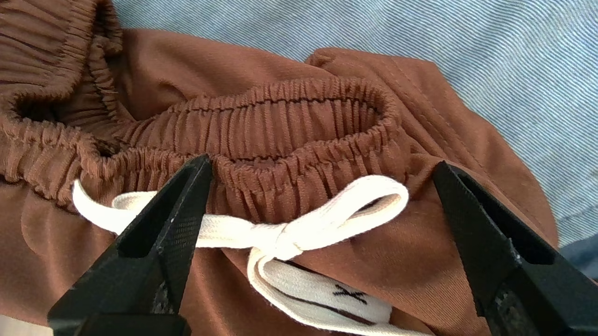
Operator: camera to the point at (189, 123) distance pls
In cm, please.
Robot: About 12.8cm
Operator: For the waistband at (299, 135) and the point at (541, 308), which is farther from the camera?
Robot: The waistband at (299, 135)
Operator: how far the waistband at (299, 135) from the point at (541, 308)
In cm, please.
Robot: About 8.4cm
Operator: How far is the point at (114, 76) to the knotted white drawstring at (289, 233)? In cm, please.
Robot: About 12.7cm
